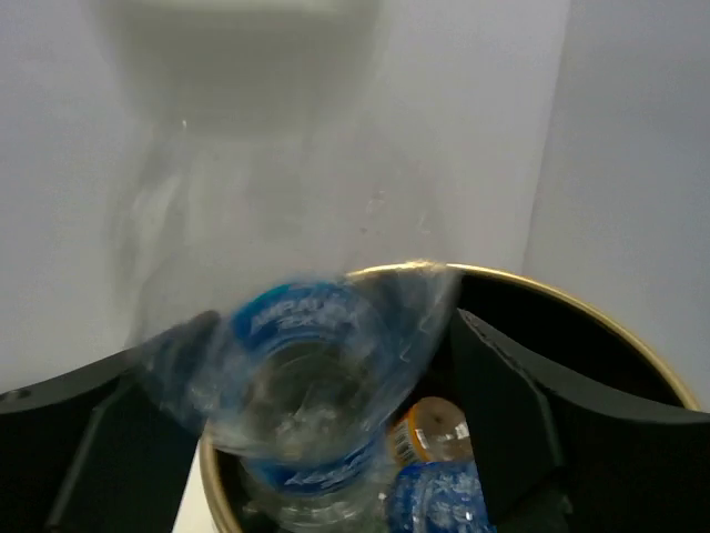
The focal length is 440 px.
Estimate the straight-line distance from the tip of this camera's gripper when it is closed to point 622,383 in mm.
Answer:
169

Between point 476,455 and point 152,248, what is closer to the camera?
point 476,455

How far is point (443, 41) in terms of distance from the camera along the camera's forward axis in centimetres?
45.4

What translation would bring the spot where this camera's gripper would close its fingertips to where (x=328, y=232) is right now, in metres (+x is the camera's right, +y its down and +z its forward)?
(-0.026, -0.066, 0.382)

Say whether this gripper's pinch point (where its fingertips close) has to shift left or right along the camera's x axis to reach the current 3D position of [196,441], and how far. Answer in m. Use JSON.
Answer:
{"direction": "left", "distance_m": 0.042}

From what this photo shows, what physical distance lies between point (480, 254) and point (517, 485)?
1.733 feet

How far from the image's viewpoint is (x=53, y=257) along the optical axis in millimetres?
477

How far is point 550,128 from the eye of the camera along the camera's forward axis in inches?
20.64

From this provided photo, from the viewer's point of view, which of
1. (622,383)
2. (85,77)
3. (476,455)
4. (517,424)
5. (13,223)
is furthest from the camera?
(13,223)

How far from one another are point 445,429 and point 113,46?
0.44 m

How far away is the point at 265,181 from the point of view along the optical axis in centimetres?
48.6

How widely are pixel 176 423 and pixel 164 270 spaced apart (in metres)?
0.43

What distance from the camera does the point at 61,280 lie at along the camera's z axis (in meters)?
0.49

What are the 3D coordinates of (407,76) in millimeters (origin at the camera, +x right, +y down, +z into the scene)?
(56, -211, 463)

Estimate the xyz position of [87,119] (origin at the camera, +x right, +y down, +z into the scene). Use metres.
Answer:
(-0.262, -0.150, 0.420)

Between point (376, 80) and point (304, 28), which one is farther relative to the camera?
point (376, 80)

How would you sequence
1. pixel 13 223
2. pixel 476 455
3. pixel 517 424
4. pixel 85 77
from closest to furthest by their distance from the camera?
pixel 517 424 → pixel 476 455 → pixel 85 77 → pixel 13 223

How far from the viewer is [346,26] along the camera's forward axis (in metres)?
0.43

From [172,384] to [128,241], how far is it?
1.424 feet

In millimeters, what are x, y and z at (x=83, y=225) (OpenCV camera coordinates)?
(-295, -51, 468)

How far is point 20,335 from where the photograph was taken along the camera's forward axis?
51.3 cm

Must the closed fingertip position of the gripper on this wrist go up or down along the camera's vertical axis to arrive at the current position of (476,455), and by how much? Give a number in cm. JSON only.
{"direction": "down", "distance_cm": 3.6}

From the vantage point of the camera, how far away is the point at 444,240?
0.57 metres

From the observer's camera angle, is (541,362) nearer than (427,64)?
Yes

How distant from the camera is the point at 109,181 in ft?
1.48

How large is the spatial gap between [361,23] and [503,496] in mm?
446

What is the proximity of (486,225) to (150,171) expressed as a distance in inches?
16.23
